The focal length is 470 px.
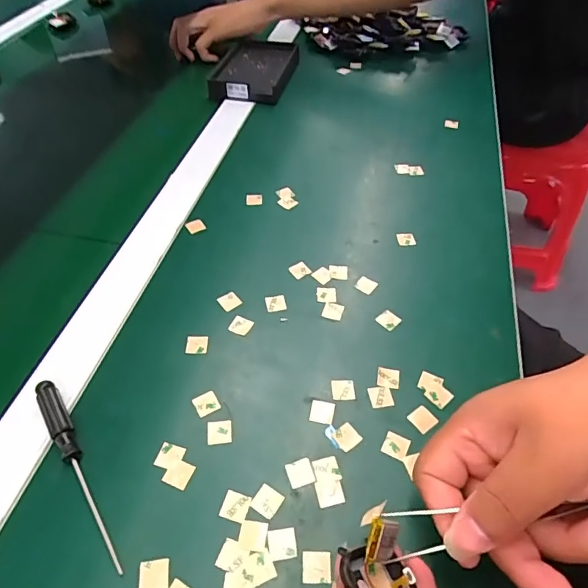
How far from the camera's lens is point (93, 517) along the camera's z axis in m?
0.266

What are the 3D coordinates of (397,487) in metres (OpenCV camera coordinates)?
(0.062, 0.117, 0.282)

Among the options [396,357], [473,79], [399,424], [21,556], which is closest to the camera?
[21,556]

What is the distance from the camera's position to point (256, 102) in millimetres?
585

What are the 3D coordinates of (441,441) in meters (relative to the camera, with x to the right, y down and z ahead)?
(0.078, 0.078, 0.247)

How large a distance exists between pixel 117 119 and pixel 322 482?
1694 mm

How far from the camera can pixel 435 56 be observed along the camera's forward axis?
69.6cm

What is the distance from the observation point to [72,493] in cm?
27.4

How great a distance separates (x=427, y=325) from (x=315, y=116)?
1.130ft

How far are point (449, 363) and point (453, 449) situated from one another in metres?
0.107

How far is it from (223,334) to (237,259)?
0.079 m

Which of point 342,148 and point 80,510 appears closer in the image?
point 80,510

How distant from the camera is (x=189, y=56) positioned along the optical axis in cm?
67.7

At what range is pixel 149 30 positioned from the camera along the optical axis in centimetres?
133.2

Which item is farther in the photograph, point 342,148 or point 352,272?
point 342,148

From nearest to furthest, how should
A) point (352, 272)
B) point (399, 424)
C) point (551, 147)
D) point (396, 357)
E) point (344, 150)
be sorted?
point (399, 424)
point (396, 357)
point (352, 272)
point (344, 150)
point (551, 147)

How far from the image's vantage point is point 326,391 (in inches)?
12.75

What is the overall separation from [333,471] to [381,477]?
2.9 cm

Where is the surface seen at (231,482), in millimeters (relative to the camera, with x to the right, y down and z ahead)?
(-38, 115, 283)

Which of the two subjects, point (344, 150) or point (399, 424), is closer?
point (399, 424)

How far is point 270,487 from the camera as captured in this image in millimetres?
281

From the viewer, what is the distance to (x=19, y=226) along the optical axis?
6.615 feet

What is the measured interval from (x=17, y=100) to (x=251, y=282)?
5.199 feet
